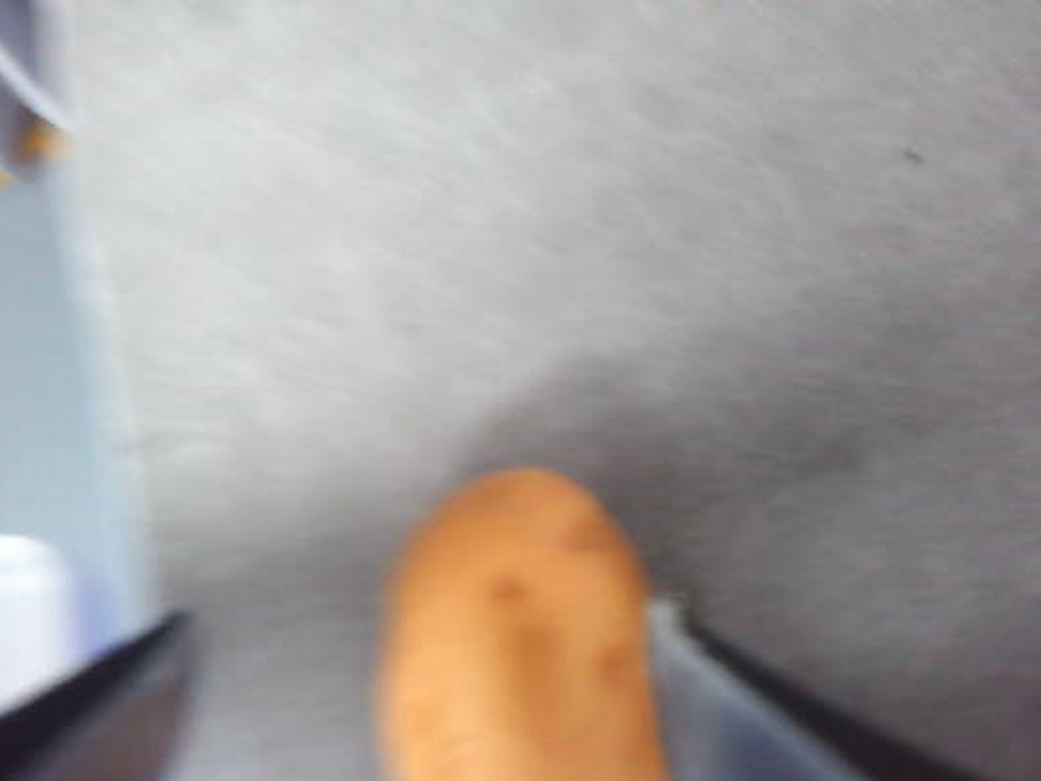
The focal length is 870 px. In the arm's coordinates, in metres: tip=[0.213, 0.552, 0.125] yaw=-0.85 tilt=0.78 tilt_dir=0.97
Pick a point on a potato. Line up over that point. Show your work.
Potato: at (523, 685)
Where the gripper would land: (478, 664)
Error right in the image ≈ 0.008 m
Error up in the image ≈ -0.004 m
Image right, in the arm's axes = (cos(yaw), sin(yaw)) = (cos(-0.85), sin(-0.85)) = (0.660, -0.751)
Image up, in the arm's axes = (-sin(yaw), cos(yaw)) = (0.751, 0.660)
Move = error right × image right + error up × image up = 0.008 × (0.660, -0.751) + (-0.004) × (0.751, 0.660) = (0.002, -0.009) m
New position = tip + move = (0.213, 0.552) + (0.002, -0.009) = (0.215, 0.543) m
Distance to move = √(0.002² + (-0.009)²) = 0.009 m
Lined up before the move (within 0.02 m)? 0.009 < 0.02, so yes
